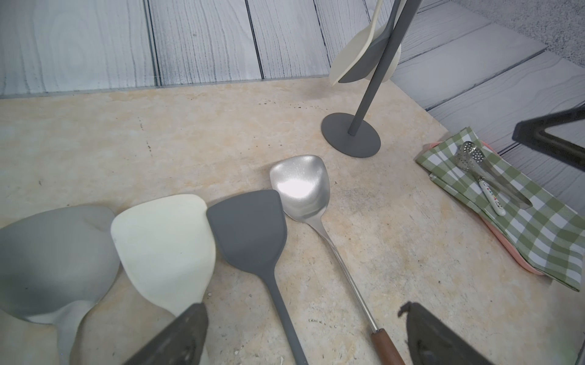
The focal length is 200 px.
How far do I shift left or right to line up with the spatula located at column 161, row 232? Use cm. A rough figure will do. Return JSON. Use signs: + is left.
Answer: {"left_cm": 14}
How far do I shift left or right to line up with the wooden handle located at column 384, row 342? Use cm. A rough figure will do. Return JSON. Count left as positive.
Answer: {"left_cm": -10}
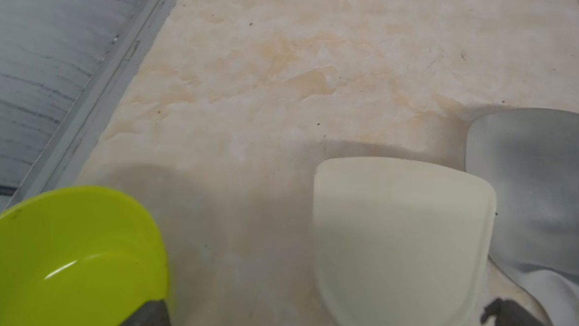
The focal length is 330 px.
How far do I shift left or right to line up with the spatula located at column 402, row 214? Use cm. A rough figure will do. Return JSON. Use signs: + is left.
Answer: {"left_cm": -4}
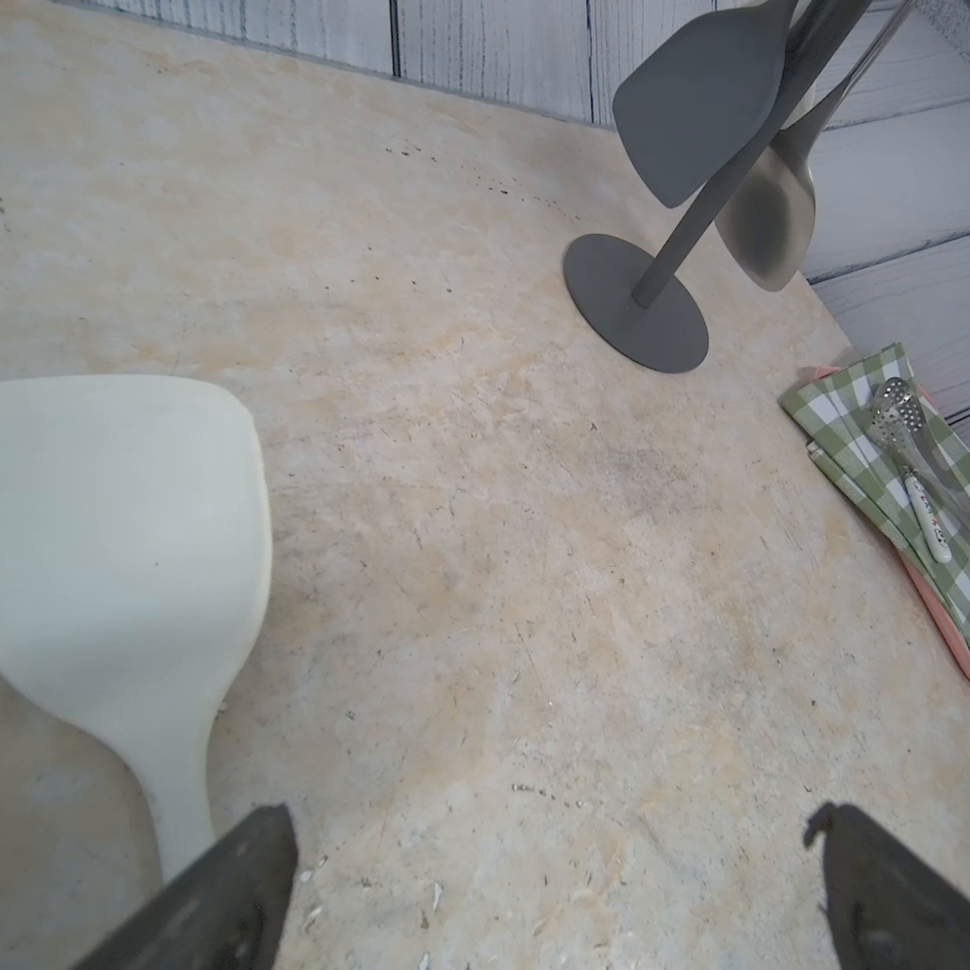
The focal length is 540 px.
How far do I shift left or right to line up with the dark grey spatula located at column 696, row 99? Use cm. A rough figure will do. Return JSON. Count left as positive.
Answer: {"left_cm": -9}
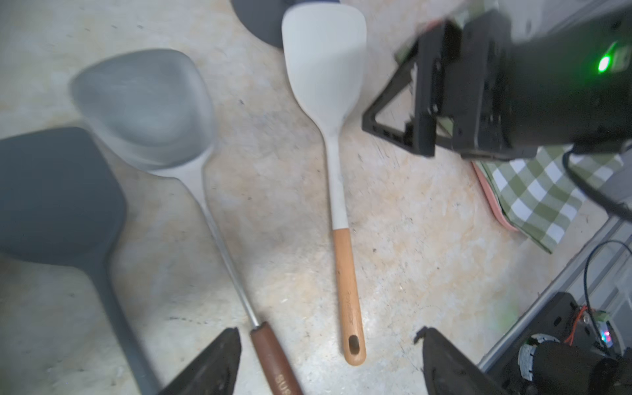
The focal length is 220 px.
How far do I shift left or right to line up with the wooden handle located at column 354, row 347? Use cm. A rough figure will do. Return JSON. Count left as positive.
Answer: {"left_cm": -3}
